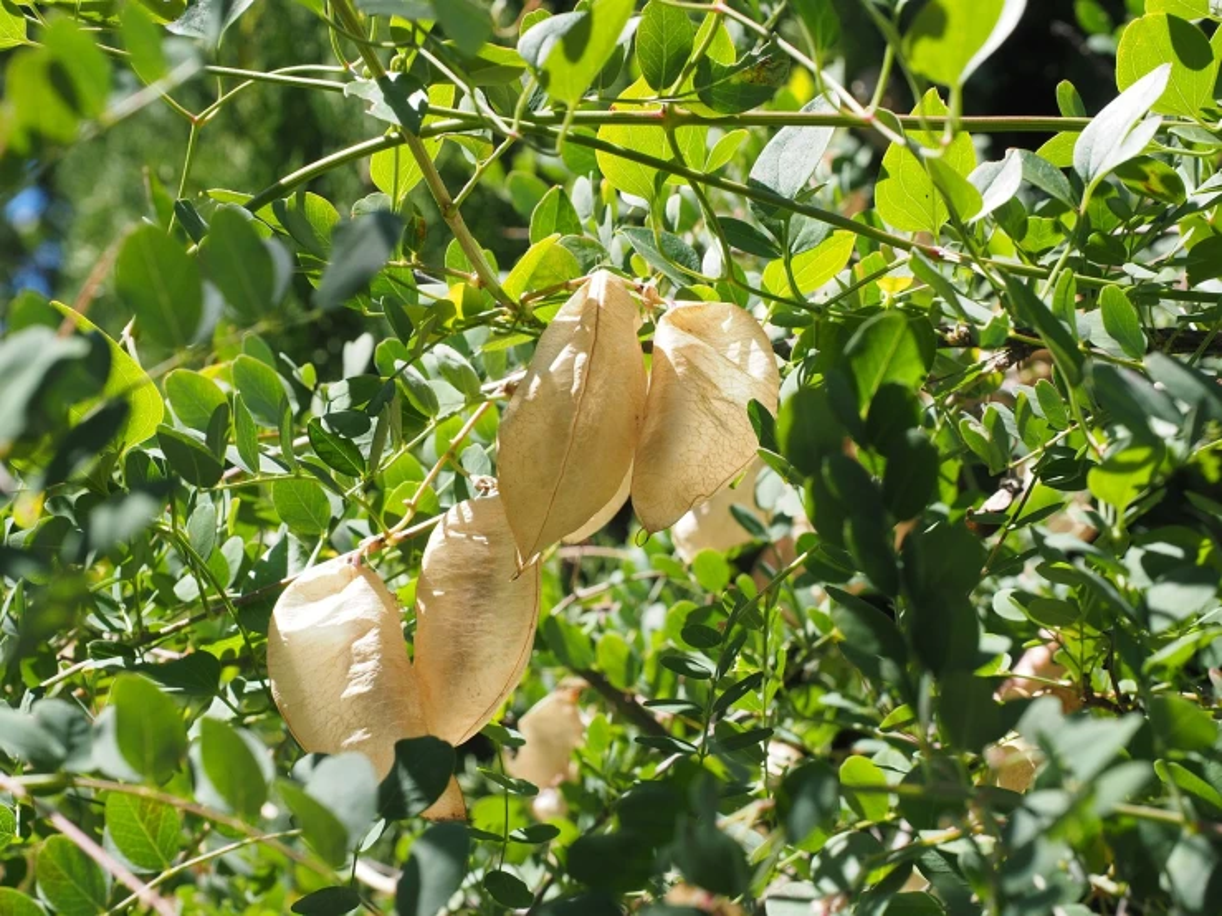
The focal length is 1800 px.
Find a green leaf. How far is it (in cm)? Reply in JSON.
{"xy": [123, 384], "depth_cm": 34.3}
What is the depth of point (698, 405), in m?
0.36
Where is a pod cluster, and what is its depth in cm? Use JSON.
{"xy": [501, 534], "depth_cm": 37.6}
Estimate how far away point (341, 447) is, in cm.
39.4
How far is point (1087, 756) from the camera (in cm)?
26.2
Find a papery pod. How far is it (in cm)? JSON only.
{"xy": [574, 417], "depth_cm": 35.5}
